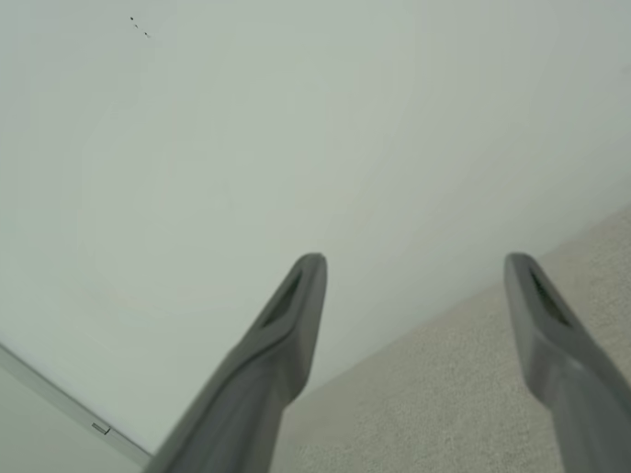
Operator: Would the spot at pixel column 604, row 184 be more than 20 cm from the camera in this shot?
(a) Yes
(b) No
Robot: (a)
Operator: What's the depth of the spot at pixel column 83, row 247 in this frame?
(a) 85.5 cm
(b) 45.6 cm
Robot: (a)
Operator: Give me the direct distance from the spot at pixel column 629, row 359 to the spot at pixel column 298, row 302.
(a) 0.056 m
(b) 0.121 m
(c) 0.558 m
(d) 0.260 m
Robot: (d)
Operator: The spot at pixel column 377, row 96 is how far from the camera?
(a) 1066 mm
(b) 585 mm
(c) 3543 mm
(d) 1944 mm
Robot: (b)
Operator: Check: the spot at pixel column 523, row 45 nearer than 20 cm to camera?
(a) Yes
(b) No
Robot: (b)
